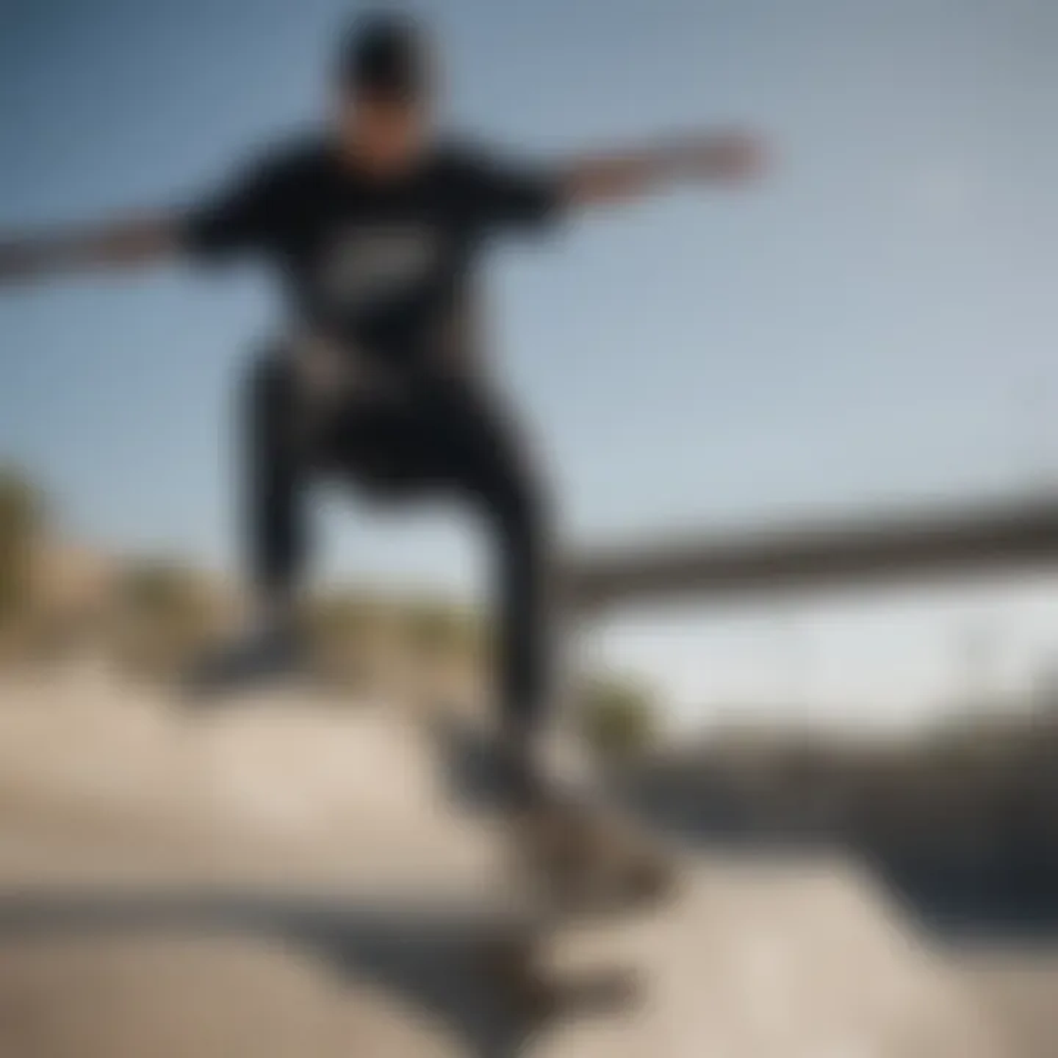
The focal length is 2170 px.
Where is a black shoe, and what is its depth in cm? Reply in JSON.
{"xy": [246, 666], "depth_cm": 448.3}
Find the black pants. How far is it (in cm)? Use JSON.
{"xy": [410, 466], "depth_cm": 437.3}
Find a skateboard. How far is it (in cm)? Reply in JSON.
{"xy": [559, 882], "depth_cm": 431.7}
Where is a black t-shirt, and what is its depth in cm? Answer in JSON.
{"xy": [373, 238], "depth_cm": 446.5}
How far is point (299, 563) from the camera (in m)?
4.45
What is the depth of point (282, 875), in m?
4.12
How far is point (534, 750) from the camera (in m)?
4.39
